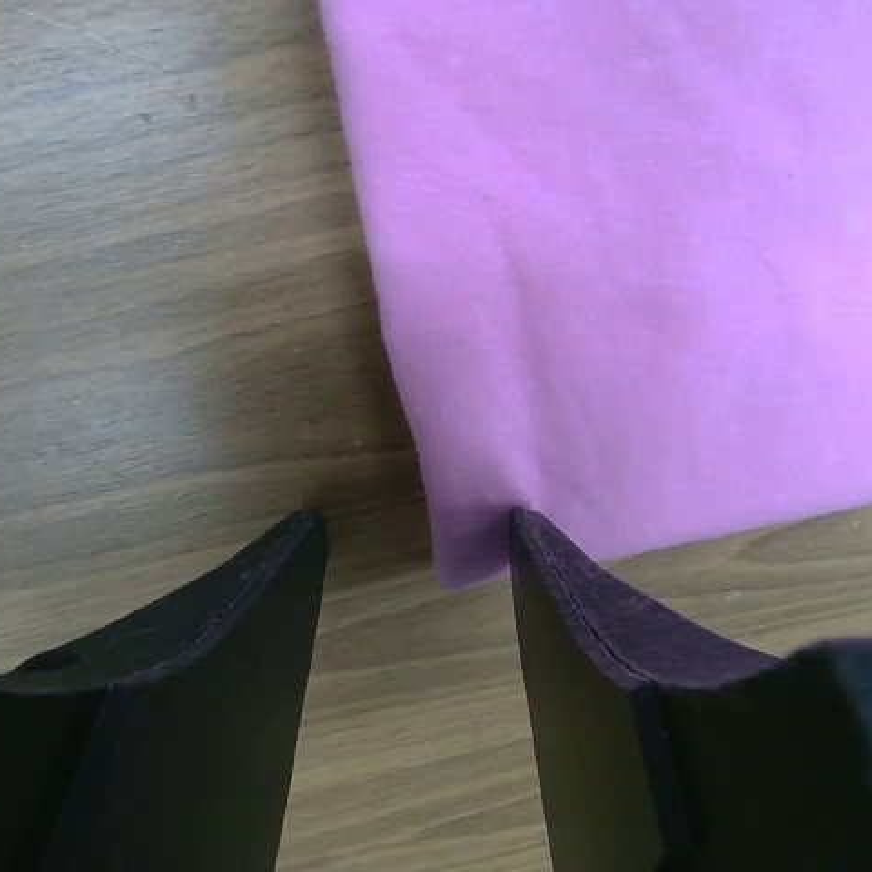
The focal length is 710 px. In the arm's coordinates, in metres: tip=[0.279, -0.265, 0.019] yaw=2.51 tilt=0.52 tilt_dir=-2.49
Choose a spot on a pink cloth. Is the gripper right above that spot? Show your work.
Pink cloth: at (696, 244)
Going straight down, the gripper lands at: (414, 514)
Gap right in the picture ≈ 0.050 m
Gap up in the picture ≈ 0.057 m
Picture right, in the arm's axes = (cos(yaw), sin(yaw)) = (cos(2.51), sin(2.51)) = (-0.807, 0.590)
Picture up, in the arm's axes = (-sin(yaw), cos(yaw)) = (-0.590, -0.807)
Move = gap right × picture right + gap up × picture up = 0.050 × (-0.807, 0.590) + 0.057 × (-0.590, -0.807) = (-0.074, -0.016) m
New position = tip + move = (0.279, -0.265) + (-0.074, -0.016) = (0.205, -0.281) m
Distance to move = √((-0.074)² + (-0.016)²) = 0.076 m
Lined up (within 0.02 m)? 0.076 ≥ 0.02, so no
